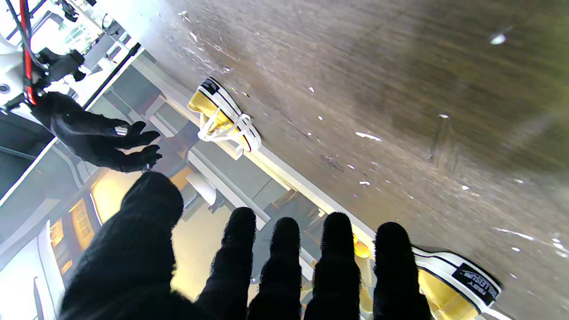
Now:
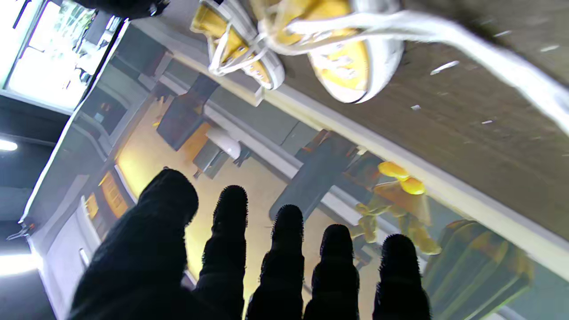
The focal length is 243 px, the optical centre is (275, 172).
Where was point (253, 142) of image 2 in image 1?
[229, 192]
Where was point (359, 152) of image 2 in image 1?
[319, 214]
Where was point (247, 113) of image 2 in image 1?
[227, 164]
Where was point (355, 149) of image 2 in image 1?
[316, 210]
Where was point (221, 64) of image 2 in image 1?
[208, 133]
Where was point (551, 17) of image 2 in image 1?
[404, 187]
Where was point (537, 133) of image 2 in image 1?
[423, 236]
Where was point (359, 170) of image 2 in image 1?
[317, 230]
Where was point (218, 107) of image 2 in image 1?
[200, 155]
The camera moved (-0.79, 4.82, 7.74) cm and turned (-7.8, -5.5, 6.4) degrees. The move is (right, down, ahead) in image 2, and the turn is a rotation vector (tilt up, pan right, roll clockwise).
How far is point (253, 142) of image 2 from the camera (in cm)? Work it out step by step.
Match in image 1: (229, 192)
Lens distortion: small
Corrected for the turn = (229, 192) rotated by (7.8, 5.5, -6.4) degrees = (254, 162)
Disparity in y = 162 − 142 = 20 px
Pixels from centre = 162 − 172 = -10 px
Depth = (focal length × move down − pixels from centre × move ahead) ÷ disparity = (243 × 4.82 − (-10) × 7.74) ÷ 20 = (1171.26 − (-77.4)) ÷ 20 = 1248.66 ÷ 20 = 62.4 cm
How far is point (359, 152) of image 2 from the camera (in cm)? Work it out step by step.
Match in image 1: (319, 214)
Lens distortion: small
Corrected for the turn = (319, 214) rotated by (7.8, 5.5, -6.4) degrees = (345, 175)
Disparity in y = 175 − 152 = 23 px
Pixels from centre = 175 − 172 = 3 px
Depth = (focal length × move down − pixels from centre × move ahead) ÷ disparity = (243 × 4.82 − 3 × 7.74) ÷ 23 = (1171.26 − 23.22) ÷ 23 = 1148.04 ÷ 23 = 49.9 cm
